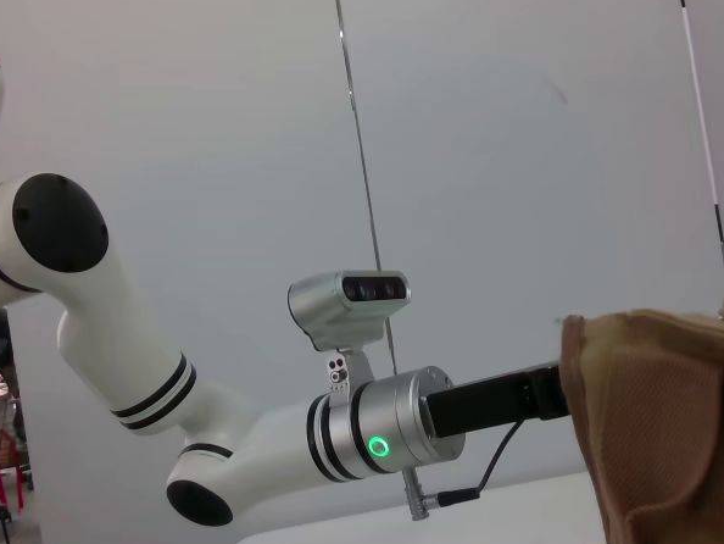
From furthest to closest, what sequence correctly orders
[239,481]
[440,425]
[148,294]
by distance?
[148,294]
[239,481]
[440,425]

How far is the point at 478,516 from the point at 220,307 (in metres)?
0.344

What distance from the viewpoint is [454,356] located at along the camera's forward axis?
2.690ft

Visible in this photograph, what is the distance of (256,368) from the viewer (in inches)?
31.45

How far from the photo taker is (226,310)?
31.36 inches

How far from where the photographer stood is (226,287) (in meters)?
0.797

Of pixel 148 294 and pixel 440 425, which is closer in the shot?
pixel 440 425

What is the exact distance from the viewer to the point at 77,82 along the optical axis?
2.575 feet

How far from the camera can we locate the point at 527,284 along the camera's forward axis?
2.720ft

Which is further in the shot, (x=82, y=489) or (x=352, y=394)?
(x=82, y=489)

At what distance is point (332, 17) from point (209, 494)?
529 mm

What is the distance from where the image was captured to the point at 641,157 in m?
0.843

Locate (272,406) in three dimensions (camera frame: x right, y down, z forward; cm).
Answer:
(-9.7, 14.6, 80.1)

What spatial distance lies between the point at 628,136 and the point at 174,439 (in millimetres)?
607

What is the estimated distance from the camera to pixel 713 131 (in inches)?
33.30

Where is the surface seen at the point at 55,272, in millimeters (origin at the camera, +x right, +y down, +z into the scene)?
(-178, 0, 433)

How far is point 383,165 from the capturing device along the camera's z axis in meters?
0.815

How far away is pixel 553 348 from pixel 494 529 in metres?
0.220

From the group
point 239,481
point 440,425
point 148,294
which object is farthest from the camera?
point 148,294

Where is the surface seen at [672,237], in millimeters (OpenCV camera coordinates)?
(352, -40, 846)

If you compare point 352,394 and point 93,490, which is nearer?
point 352,394

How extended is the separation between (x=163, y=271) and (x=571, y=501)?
48.4 centimetres

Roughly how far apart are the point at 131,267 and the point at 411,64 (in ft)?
1.237
